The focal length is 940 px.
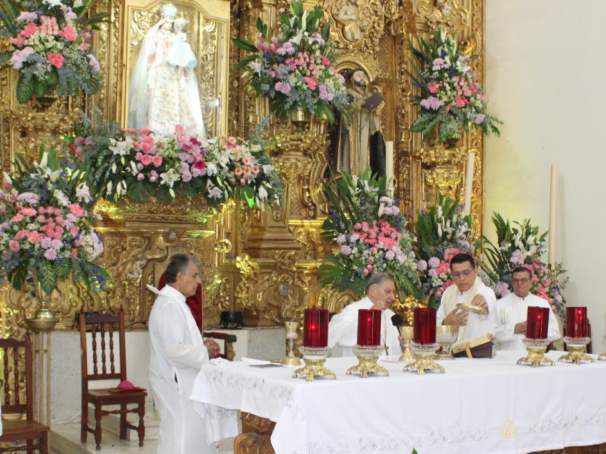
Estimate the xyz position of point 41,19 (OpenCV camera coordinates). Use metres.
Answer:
(-2.34, -1.86, 8.47)

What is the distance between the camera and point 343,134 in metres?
10.7

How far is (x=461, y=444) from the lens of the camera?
488 cm

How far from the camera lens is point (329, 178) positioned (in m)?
10.8

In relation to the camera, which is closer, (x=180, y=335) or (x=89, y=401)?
(x=180, y=335)

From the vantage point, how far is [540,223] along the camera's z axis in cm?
1065

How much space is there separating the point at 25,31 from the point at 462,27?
5435mm

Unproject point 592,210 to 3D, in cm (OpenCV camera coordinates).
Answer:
(303, -18, 987)

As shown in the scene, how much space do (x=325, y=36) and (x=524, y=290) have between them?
3.70 meters

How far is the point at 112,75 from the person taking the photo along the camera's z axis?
9.47m

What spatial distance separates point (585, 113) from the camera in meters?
10.1

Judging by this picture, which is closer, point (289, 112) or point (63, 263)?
point (63, 263)

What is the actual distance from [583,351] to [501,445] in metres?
1.06

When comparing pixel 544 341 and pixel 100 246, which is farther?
pixel 100 246

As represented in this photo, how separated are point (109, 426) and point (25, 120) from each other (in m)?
2.99

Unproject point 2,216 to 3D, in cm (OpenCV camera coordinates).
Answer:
(-231, -8, 721)

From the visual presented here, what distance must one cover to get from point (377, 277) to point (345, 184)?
12.7ft

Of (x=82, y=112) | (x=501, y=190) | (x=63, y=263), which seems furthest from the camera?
(x=501, y=190)

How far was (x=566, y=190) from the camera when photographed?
33.5 feet

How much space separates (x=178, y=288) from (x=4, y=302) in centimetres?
349

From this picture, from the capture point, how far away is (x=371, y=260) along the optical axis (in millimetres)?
9040

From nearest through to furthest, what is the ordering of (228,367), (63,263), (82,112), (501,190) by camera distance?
(228,367) → (63,263) → (82,112) → (501,190)

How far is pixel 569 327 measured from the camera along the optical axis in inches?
224
